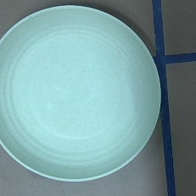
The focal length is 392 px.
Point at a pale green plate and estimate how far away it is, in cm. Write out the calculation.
Pixel: (70, 91)
Edge pixels: (72, 5), (72, 181)
Size in pixels = 181 - 5 = 176 px
Physical size: about 20.2 cm
Depth = focal length * physical size / size in pixels = 392 * 20.2 / 176 = 45.0 cm
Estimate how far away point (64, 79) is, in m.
0.465
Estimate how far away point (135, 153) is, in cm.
45.4
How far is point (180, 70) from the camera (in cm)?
46.2
